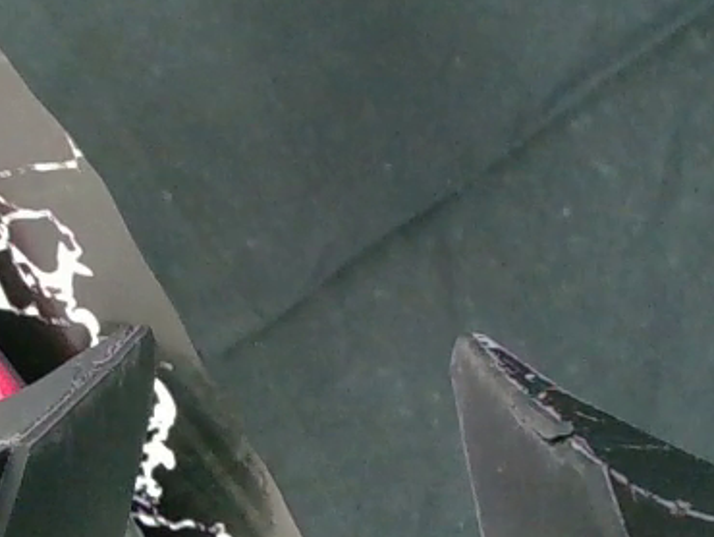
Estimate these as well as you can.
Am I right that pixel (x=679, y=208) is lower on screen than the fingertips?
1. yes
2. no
2. no

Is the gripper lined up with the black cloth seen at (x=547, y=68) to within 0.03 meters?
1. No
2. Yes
1. No

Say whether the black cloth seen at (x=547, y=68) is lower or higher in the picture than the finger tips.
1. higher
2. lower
1. higher

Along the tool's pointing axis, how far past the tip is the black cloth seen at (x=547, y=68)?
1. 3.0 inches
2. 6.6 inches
1. 3.0 inches

